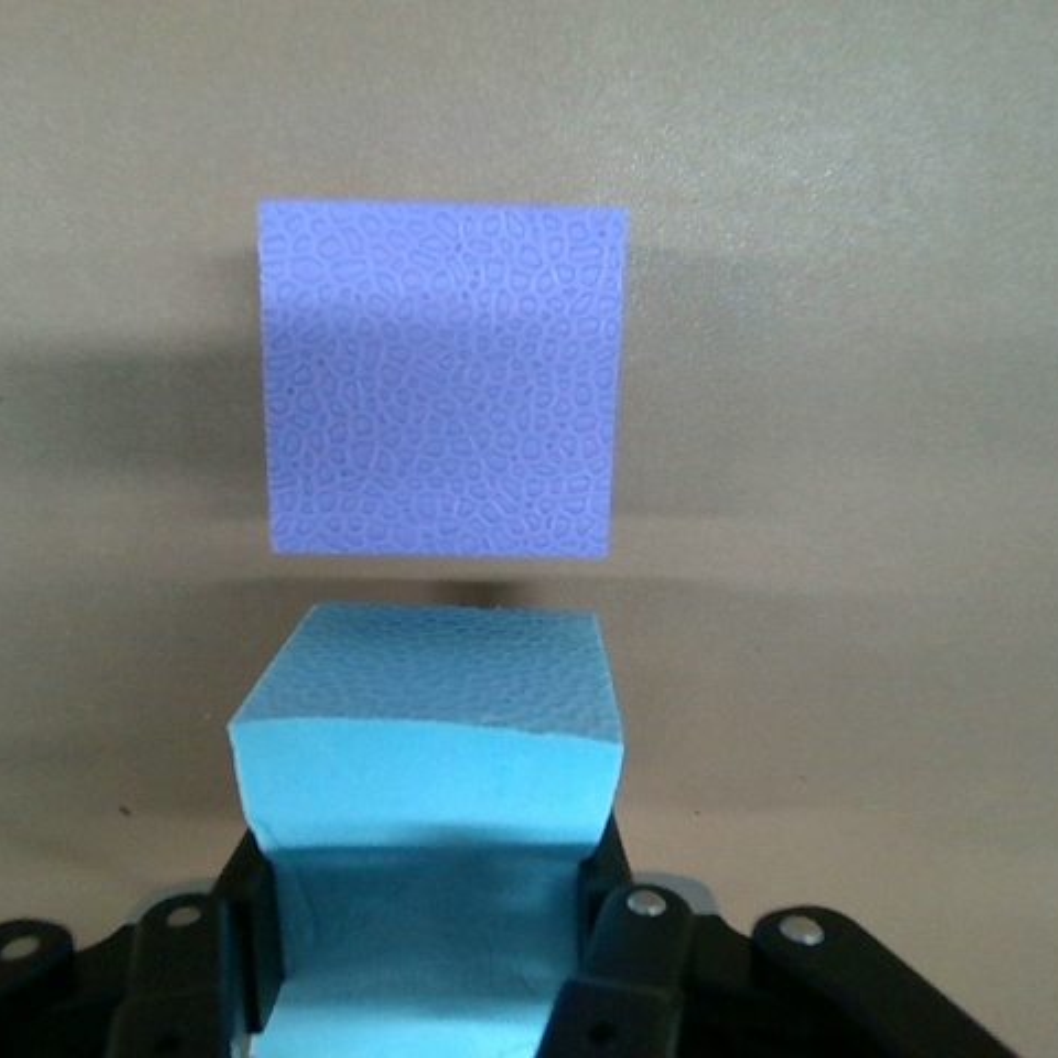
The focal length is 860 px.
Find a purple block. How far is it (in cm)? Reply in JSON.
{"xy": [441, 340], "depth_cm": 13.5}
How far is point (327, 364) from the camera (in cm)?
13.5
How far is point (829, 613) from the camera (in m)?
0.217
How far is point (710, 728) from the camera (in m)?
0.225
